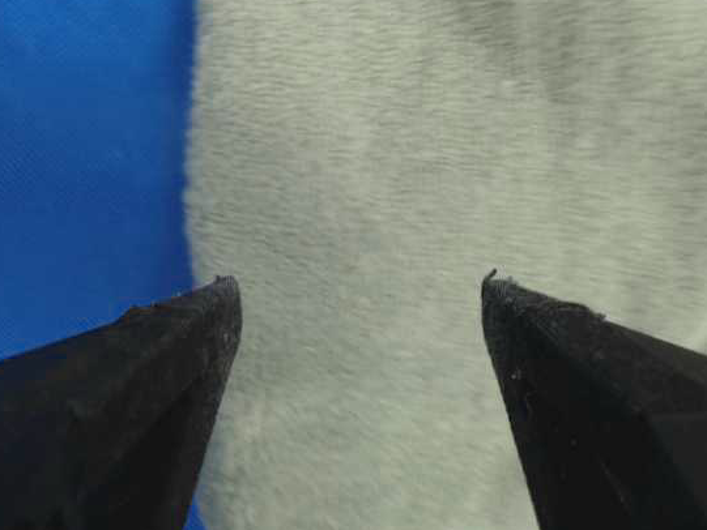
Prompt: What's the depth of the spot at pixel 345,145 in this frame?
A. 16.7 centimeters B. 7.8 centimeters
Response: A. 16.7 centimeters

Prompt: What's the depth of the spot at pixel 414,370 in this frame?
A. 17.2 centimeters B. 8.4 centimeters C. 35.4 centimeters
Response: A. 17.2 centimeters

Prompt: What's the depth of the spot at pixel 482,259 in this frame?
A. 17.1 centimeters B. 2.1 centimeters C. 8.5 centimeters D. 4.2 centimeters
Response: A. 17.1 centimeters

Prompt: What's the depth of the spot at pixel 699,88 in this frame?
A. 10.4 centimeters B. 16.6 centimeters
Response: B. 16.6 centimeters

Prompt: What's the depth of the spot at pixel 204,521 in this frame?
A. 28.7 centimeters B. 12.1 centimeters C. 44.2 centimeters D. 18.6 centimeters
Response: D. 18.6 centimeters

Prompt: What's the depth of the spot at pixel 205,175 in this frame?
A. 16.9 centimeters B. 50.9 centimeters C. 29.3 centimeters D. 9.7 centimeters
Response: A. 16.9 centimeters

